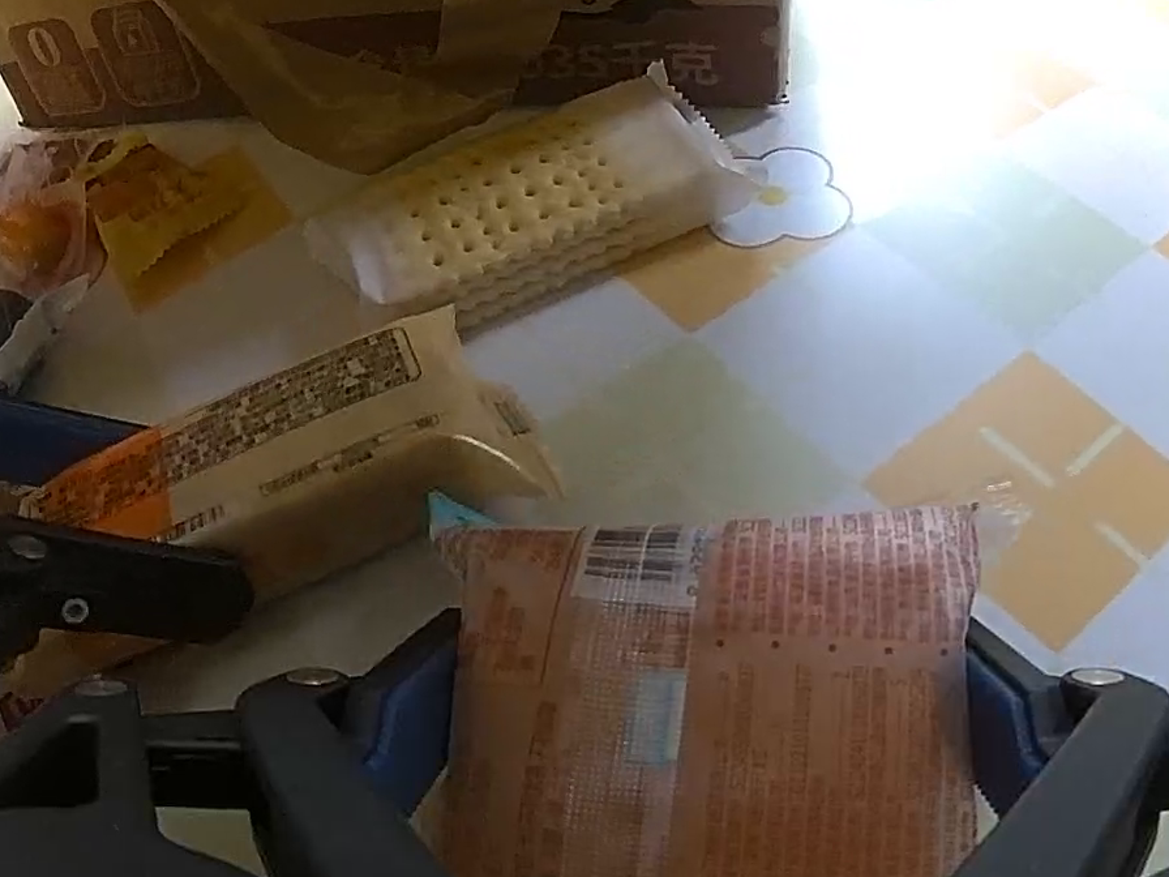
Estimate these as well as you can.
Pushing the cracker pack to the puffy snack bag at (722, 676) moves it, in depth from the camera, closer
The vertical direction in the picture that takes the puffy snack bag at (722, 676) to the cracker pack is up.
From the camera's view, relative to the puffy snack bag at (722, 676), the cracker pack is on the left.
